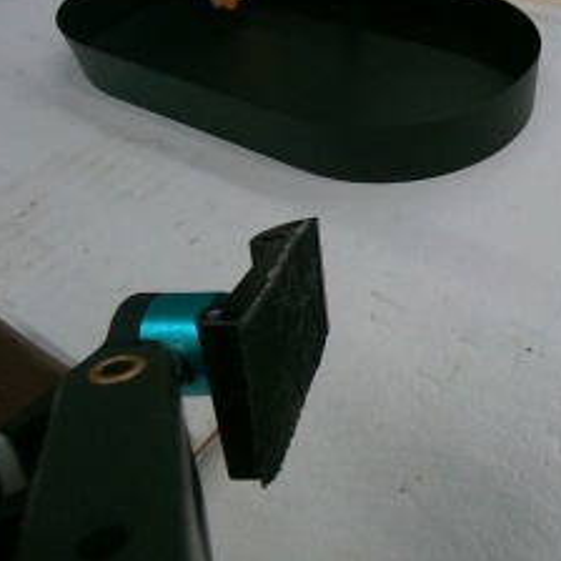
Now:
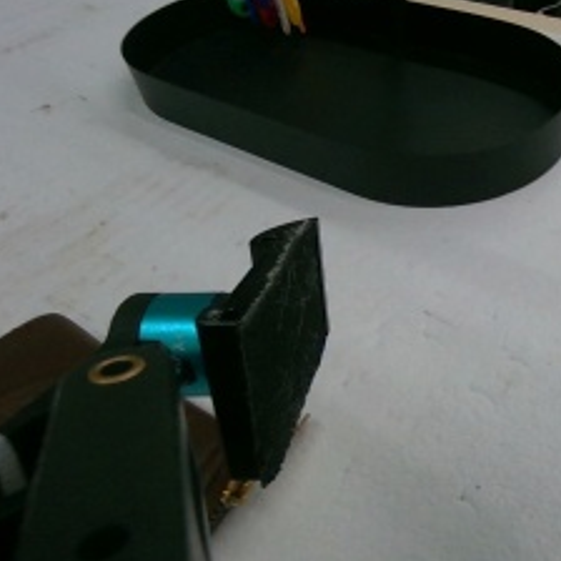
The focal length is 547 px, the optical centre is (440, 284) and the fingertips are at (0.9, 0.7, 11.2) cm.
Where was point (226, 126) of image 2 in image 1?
[172, 101]
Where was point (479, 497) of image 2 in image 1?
[420, 488]
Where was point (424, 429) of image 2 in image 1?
[365, 417]
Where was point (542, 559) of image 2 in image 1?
[483, 554]
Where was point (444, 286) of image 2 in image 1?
[393, 266]
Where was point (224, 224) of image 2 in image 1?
[165, 203]
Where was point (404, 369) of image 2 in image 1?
[347, 354]
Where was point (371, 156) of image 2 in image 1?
[317, 129]
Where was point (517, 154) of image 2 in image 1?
[476, 126]
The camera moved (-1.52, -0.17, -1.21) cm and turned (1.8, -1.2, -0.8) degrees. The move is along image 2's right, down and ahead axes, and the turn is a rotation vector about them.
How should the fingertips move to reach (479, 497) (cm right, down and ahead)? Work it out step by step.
Same point in image 1: (420, 488)
Lens distortion: small
Corrected for the turn = (420, 488) rotated by (-1.8, 1.2, 0.8) degrees = (428, 507)
Shift in x = 428 - 479 = -51 px
Pixels from centre = 428 - 440 = -12 px
Depth = (focal length × move right - pixels from centre × move ahead) / shift = (547 × (-1.52) - (-12) × (-1.21)) / (-51) = (-831.44 - 14.52) / (-51) = -845.96 / (-51) = 16.6 cm
Right of the camera = (x - centre x) × depth / focal length = (479 - 440) × 16.6 / 547 = 1.2 cm
Down from the camera = (y - centre y) × depth / focal length = (497 - 284) × 16.6 / 547 = 6.5 cm
From the fingertips = (right, down, depth) - fingertips = (1.2, 6.5, 16.6) - (0.9, 0.7, 11.2) = (0.3, 5.8, 5.4) cm
If I closed now, would that point be between the fingertips? no
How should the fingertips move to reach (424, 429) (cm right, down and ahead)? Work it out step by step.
Same point in image 1: (365, 417)
Lens distortion: small
Corrected for the turn = (365, 417) rotated by (-1.8, 1.2, 0.8) degrees = (374, 434)
Shift in x = 374 - 424 = -50 px
Pixels from centre = 374 - 440 = -66 px
Depth = (focal length × move right - pixels from centre × move ahead) / shift = (547 × (-1.52) - (-66) × (-1.21)) / (-50) = (-831.44 - 79.86) / (-50) = -911.3 / (-50) = 18.2 cm
Right of the camera = (x - centre x) × depth / focal length = (424 - 440) × 18.2 / 547 = -0.5 cm
Down from the camera = (y - centre y) × depth / focal length = (429 - 284) × 18.2 / 547 = 4.8 cm
From the fingertips = (right, down, depth) - fingertips = (-0.5, 4.8, 18.2) - (0.9, 0.7, 11.2) = (-1.4, 4.1, 7.0) cm
If I closed now, would that point be between the fingertips? no
